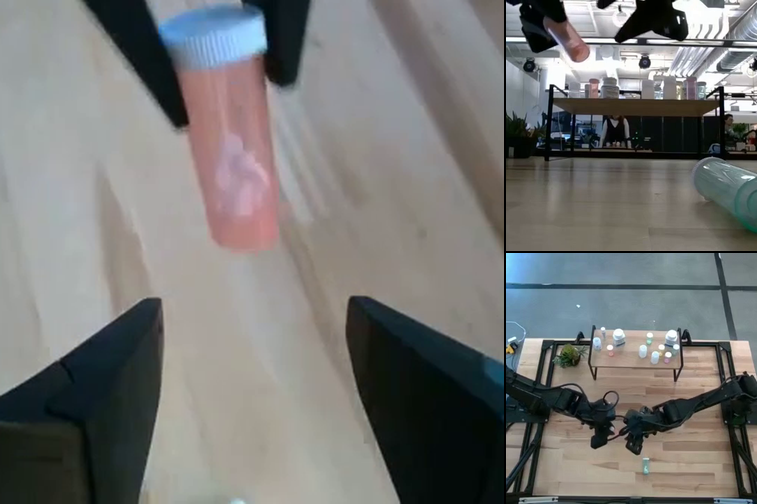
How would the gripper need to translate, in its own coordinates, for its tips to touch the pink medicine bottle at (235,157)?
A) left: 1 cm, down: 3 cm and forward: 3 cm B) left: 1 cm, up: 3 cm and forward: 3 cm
B) left: 1 cm, up: 3 cm and forward: 3 cm
